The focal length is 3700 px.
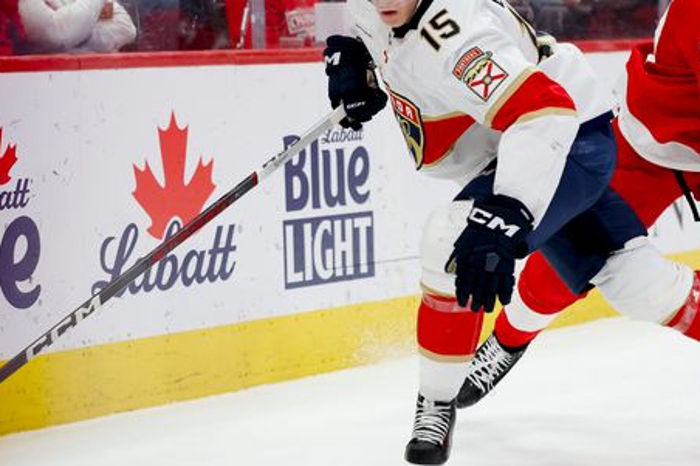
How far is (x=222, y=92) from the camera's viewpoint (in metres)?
10.3

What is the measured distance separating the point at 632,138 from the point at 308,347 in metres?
2.30

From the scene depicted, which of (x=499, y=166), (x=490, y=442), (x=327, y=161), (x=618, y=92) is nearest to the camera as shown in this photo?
(x=499, y=166)

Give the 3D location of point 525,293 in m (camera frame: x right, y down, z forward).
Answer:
(0.41, 0.14, 8.54)

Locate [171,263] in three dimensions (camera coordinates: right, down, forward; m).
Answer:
(-0.48, 0.08, 9.86)

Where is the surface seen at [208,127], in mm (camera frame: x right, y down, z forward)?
(-387, -288, 10127)

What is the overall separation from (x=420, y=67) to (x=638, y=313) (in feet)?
2.98

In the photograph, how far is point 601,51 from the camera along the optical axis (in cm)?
1306

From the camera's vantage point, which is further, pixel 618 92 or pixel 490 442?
pixel 618 92

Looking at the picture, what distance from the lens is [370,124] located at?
1099 centimetres

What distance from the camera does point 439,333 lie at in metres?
7.33

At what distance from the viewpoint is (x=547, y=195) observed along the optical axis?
6.80 m

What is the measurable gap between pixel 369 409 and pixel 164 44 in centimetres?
135

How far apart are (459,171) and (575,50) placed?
1.42 ft

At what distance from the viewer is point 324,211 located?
10.7 m

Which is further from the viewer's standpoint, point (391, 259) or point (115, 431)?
point (391, 259)

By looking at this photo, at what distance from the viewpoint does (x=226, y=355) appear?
10149mm

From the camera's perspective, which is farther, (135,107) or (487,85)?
(135,107)

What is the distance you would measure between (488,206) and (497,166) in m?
0.17

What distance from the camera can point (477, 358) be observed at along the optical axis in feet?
29.7

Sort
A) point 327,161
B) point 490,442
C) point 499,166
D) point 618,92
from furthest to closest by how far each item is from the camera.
point 618,92, point 327,161, point 490,442, point 499,166

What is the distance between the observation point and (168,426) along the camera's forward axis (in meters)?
9.15

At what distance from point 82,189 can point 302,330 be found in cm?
139
